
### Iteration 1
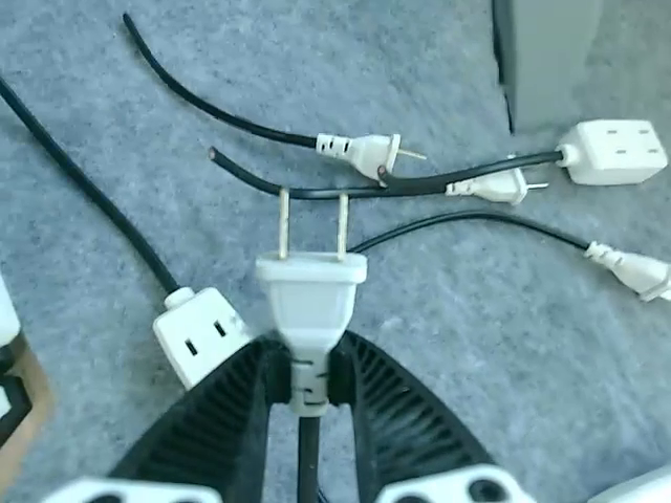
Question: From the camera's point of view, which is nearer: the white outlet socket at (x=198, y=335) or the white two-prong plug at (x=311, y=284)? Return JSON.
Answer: {"answer": "white two-prong plug"}

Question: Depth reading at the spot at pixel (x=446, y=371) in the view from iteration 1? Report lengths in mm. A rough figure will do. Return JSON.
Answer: {"answer_mm": 206}


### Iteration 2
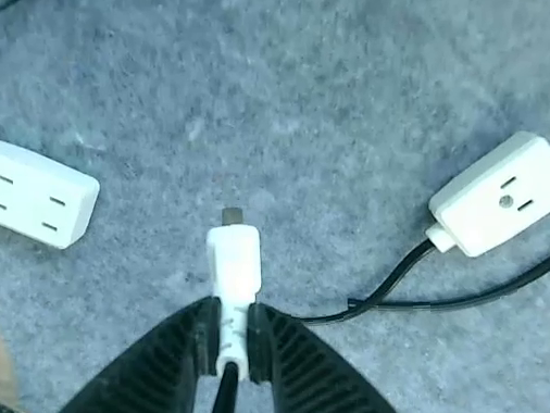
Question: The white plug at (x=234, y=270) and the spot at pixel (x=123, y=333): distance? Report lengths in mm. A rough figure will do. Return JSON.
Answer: {"answer_mm": 127}

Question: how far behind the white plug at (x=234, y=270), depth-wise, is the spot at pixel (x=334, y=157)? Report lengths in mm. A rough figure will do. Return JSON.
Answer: {"answer_mm": 74}


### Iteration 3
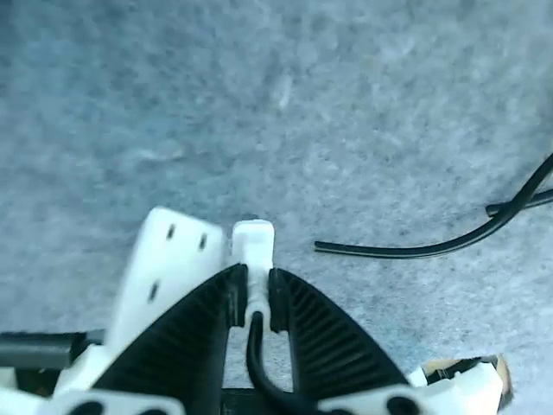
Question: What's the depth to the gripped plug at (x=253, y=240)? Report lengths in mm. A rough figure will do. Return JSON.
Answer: {"answer_mm": 144}

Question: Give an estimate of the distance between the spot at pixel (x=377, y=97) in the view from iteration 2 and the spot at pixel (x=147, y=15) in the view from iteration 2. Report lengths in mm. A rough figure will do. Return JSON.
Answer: {"answer_mm": 98}

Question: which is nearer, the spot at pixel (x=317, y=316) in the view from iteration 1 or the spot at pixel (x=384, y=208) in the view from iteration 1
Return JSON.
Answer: {"answer": "spot at pixel (x=317, y=316) in the view from iteration 1"}

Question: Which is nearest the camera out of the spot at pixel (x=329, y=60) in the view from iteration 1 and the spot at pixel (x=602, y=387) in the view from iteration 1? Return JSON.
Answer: {"answer": "spot at pixel (x=602, y=387) in the view from iteration 1"}

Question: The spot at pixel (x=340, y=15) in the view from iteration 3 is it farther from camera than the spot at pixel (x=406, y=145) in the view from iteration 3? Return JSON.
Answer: {"answer": false}

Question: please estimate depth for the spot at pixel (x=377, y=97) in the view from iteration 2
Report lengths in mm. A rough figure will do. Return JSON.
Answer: {"answer_mm": 205}

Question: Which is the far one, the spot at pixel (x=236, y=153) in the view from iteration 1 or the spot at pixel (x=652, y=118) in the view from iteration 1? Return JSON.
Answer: {"answer": "spot at pixel (x=652, y=118) in the view from iteration 1"}

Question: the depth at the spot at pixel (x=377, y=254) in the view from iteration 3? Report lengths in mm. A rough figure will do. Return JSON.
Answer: {"answer_mm": 175}

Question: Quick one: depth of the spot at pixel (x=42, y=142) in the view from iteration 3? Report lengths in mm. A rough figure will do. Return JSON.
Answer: {"answer_mm": 131}

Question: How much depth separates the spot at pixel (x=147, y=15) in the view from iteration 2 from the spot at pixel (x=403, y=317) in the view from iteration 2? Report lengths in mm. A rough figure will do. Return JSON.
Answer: {"answer_mm": 35}

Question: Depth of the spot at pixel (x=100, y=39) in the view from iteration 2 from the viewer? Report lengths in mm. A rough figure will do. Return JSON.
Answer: {"answer_mm": 201}

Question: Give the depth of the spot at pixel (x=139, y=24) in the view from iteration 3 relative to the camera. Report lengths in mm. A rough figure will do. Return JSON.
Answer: {"answer_mm": 113}

